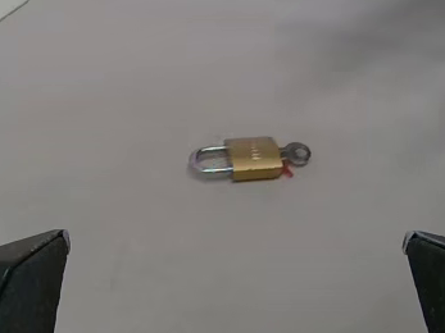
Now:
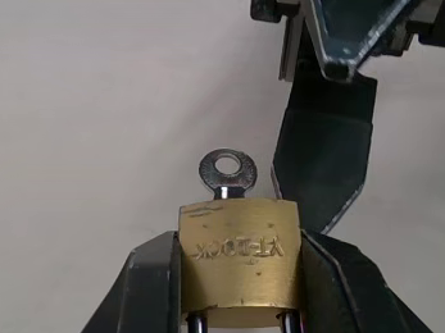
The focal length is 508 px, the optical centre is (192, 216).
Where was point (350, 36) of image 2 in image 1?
moved
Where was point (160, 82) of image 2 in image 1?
[270, 31]
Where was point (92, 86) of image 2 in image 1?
[210, 23]
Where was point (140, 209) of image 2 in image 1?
[217, 111]
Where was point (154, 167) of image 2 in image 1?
[241, 86]
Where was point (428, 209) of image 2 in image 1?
out of view
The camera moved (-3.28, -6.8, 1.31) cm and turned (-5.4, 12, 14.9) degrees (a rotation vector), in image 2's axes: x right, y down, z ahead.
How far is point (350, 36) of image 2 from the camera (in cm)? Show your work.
Same point in image 1: it moved, so can't triangulate
Depth ≈ 8.0 cm
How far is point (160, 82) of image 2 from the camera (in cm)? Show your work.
Same point in image 1: (270, 31)
Lens distortion: small
Without the rotation = (270, 31) rotated by (5.4, -12, -14.9) degrees = (107, -26)
Parallax in y = -26 - 82 = -108 px
Pixels from centre = -26 - 216 = -242 px
Depth = (focal length * move down - pixels from centre * move ahead) / parallax = (508 * (-6.8) - (-242) * 1.31) / (-108) = (-3454.4 - (-317.02)) / (-108) = -3137.38 / (-108) = 29.0 cm
